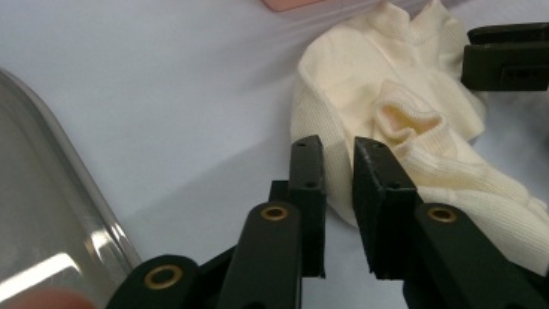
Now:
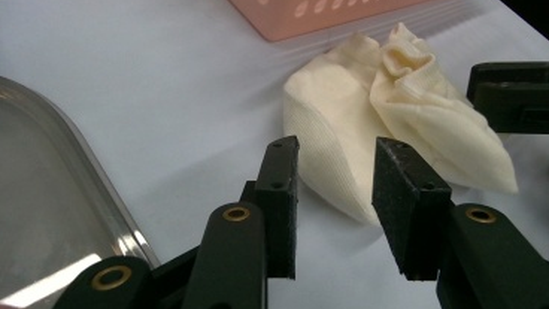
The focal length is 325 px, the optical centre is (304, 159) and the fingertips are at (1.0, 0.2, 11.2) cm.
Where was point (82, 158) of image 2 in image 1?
[55, 147]
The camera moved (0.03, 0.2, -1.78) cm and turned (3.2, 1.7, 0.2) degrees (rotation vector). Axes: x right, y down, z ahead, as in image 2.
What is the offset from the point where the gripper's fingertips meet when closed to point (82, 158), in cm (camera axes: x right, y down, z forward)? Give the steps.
Same point in image 1: (55, 147)
Lens distortion: small
Without the rotation = (55, 147) rotated by (-3.2, -1.7, -0.2) degrees = (39, 166)
Shift in x = 39 - 82 = -43 px
Pixels from centre = 39 - 304 = -265 px
Depth = (focal length * move right - pixels from centre * move ahead) / shift = (325 * 0.03 - (-265) * (-1.78)) / (-43) = (9.75 - 471.7) / (-43) = -461.95 / (-43) = 10.7 cm
Right of the camera = (x - centre x) * depth / focal length = (82 - 304) * 10.7 / 325 = -7.3 cm
Down from the camera = (y - centre y) * depth / focal length = (158 - 159) * 10.7 / 325 = 0.0 cm
From the fingertips = (right, down, depth) - fingertips = (-7.3, 0.0, 10.7) - (1.0, 0.2, 11.2) = (-8.3, -0.2, -0.5) cm
Would closing now pinch that exact spot? no
